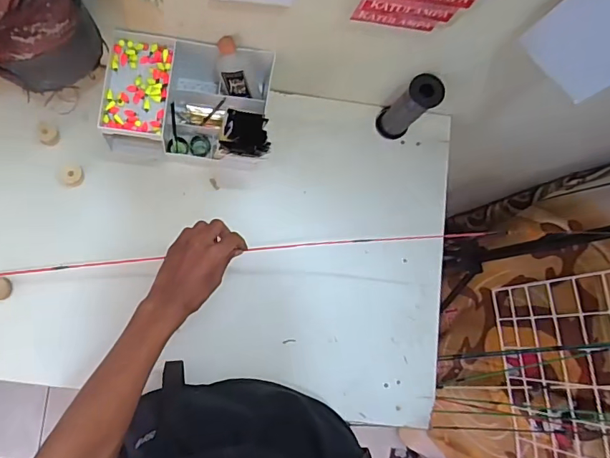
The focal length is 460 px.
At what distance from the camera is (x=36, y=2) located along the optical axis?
429mm

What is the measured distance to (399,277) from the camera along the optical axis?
74.8 cm

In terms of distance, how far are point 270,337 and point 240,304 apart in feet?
0.221

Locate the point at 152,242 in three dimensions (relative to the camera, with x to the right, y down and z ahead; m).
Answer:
(-0.244, 0.022, 0.701)

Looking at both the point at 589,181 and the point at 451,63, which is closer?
the point at 451,63

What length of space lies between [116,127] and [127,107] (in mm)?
31

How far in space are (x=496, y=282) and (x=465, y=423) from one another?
33.7 centimetres

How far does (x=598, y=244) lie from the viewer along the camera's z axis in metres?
0.969

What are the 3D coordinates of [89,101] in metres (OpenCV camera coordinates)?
(-0.337, -0.199, 0.682)

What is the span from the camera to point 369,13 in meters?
0.564

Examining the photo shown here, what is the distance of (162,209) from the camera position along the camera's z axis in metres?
0.697

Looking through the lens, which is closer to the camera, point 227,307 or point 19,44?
point 19,44

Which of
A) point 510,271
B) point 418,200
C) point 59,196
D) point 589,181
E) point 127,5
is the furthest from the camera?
point 510,271

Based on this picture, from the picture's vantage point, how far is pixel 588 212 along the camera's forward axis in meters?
0.968

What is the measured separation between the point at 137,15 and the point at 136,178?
0.743 ft

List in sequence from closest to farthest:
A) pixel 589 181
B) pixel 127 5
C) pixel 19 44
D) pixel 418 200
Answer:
pixel 19 44, pixel 127 5, pixel 418 200, pixel 589 181

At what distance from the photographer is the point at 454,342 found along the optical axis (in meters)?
1.258

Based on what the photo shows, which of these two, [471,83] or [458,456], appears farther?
[458,456]

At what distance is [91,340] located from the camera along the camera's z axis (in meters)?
0.626

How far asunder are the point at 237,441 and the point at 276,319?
0.836ft

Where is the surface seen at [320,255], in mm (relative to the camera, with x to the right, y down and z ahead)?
(16, 41, 709)

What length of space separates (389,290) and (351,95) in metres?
0.304

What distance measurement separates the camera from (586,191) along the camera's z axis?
969 millimetres
